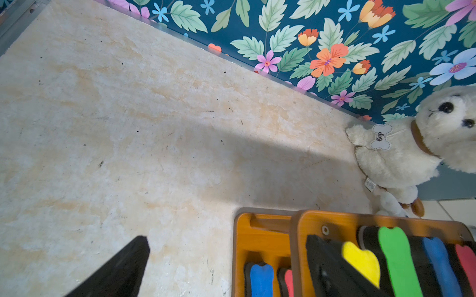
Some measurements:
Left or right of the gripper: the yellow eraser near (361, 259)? I'd say right.
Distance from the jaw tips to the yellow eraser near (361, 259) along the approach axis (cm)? Roughly 1.6 cm.
